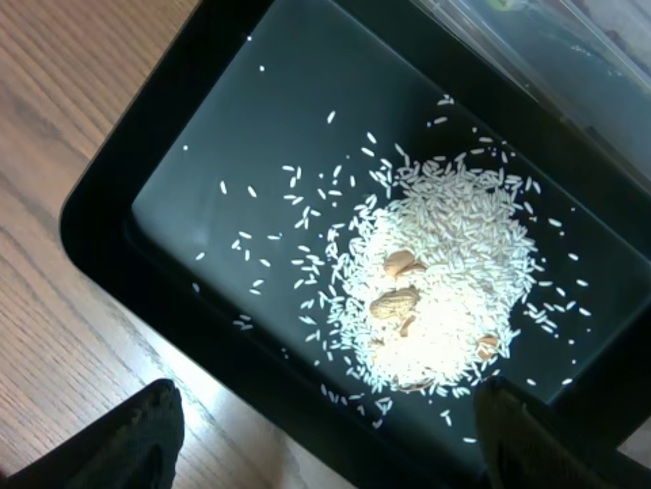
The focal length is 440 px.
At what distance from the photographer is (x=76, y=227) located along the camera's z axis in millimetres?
211

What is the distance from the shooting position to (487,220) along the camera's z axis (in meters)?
0.225

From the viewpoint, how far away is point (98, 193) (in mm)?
213

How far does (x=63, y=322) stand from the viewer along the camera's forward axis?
0.847 feet

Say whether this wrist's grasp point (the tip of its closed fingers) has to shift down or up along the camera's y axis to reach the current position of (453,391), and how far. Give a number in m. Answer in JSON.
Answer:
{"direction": "down", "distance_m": 0.047}

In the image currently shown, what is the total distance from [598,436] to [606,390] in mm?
24

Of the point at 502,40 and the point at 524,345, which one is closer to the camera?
the point at 502,40

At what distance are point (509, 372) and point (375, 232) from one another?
10.6cm

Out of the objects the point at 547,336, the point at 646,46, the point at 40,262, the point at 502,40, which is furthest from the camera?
the point at 40,262

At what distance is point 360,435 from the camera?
24.4cm

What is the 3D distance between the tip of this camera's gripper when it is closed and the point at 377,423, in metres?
0.170

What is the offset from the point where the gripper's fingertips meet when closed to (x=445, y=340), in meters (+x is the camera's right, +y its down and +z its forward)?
(0.065, 0.017, 0.138)

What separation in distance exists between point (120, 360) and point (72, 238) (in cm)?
8.7

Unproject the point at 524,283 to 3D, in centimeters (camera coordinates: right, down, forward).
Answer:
(10.4, 2.0, 22.9)

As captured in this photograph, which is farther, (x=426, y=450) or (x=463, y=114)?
(x=426, y=450)

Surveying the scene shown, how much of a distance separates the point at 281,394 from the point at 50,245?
0.518ft

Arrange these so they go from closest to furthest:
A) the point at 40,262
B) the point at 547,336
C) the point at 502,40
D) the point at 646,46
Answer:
the point at 646,46, the point at 502,40, the point at 547,336, the point at 40,262

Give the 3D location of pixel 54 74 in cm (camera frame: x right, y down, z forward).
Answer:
(-14.8, -9.3, 23.9)

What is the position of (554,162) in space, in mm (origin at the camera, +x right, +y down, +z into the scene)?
(110, -40, 212)

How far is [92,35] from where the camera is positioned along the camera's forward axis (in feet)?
0.769

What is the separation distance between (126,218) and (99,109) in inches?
2.40

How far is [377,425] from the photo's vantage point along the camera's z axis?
249 millimetres

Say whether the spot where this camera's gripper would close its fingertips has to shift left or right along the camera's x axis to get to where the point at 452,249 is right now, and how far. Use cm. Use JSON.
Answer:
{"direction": "right", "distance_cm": 6.6}

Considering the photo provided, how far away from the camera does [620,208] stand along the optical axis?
20.8 cm

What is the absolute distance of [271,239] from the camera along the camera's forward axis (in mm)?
238

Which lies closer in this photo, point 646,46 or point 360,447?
point 646,46

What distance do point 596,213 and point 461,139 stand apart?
0.255 feet
